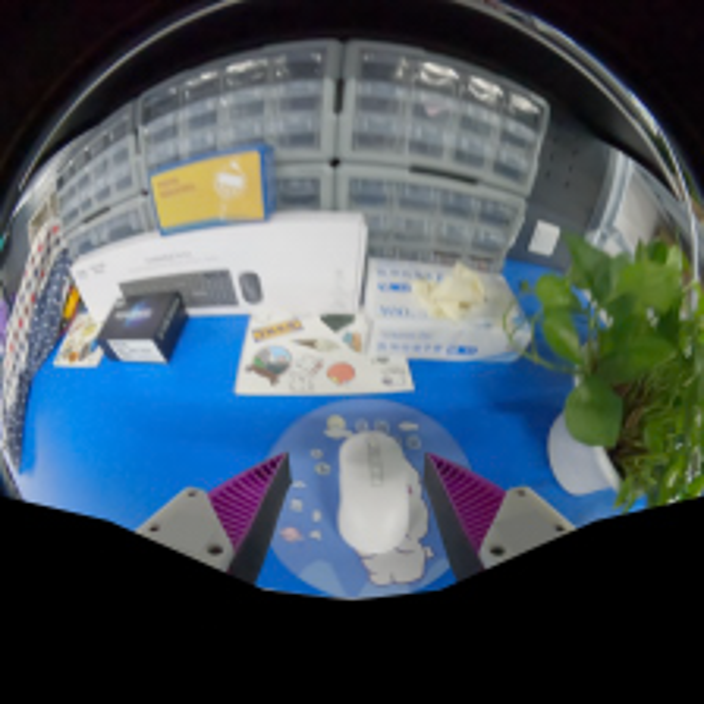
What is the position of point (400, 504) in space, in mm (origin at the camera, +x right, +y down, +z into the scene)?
(40, 128, 202)

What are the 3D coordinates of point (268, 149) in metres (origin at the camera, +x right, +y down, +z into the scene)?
(-0.090, -0.216, 0.224)

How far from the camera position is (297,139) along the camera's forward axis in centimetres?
24.8

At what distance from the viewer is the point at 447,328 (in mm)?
298

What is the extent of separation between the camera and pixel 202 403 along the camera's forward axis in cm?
28.4

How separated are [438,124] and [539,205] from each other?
0.375 meters

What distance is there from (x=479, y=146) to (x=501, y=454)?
0.382m

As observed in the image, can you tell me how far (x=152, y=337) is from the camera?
279 mm

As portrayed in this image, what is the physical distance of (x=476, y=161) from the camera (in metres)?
0.267

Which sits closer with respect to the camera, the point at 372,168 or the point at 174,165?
the point at 174,165

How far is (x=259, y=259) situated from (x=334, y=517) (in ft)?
0.965

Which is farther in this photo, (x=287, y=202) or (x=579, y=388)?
(x=287, y=202)

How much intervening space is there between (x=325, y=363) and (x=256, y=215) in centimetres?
19.2

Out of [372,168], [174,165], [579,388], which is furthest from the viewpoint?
[372,168]

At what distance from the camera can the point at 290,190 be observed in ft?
0.983

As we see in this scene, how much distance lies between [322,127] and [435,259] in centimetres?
25.6

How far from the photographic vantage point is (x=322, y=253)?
0.308 m

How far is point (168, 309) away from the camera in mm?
308

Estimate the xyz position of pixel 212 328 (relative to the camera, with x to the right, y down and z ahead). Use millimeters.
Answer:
(-202, -33, 358)

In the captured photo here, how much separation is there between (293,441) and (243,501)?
0.547 feet

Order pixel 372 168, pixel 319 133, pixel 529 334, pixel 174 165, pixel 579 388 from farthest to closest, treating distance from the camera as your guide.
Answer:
pixel 529 334 → pixel 372 168 → pixel 319 133 → pixel 174 165 → pixel 579 388

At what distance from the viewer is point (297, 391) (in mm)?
305
